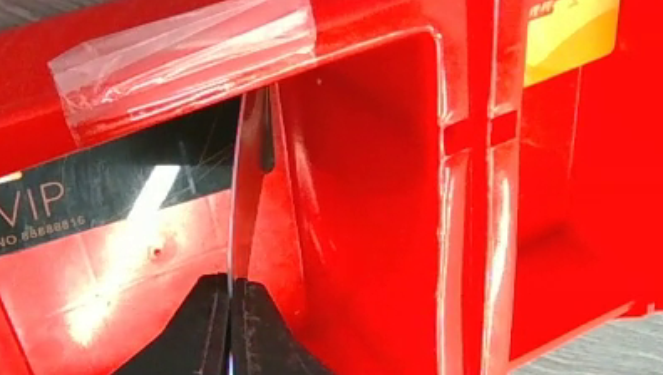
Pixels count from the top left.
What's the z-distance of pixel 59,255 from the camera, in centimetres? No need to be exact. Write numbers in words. twenty centimetres
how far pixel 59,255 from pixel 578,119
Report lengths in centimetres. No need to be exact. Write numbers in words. twenty centimetres
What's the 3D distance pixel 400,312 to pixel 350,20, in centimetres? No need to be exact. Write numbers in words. ten centimetres
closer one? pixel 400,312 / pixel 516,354 pixel 400,312
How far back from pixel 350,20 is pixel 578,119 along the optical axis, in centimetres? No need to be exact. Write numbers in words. sixteen centimetres
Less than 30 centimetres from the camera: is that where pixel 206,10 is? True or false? true
